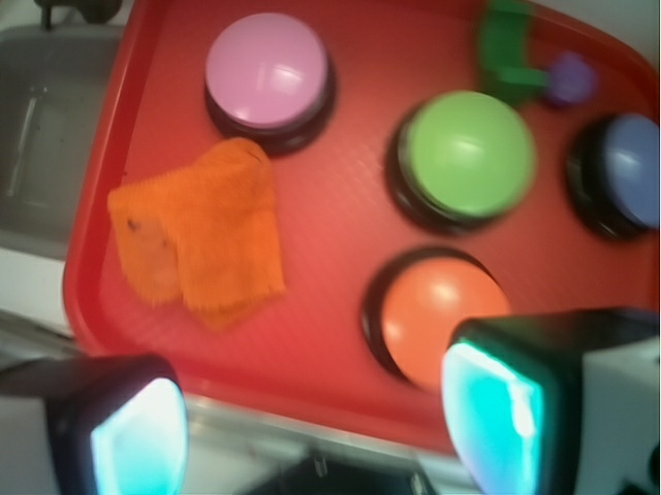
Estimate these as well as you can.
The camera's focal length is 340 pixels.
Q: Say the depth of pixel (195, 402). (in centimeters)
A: Estimated at 21.6 centimeters.
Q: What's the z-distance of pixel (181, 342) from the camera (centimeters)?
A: The camera is 21.9 centimeters from pixel (181, 342).
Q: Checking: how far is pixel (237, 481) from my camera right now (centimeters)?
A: Somewhere near 21.2 centimeters.
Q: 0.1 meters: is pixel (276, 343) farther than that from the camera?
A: Yes.
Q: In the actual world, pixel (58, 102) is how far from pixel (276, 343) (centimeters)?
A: roughly 23.9 centimeters
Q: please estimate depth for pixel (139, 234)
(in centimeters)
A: Roughly 15.0 centimeters from the viewpoint.
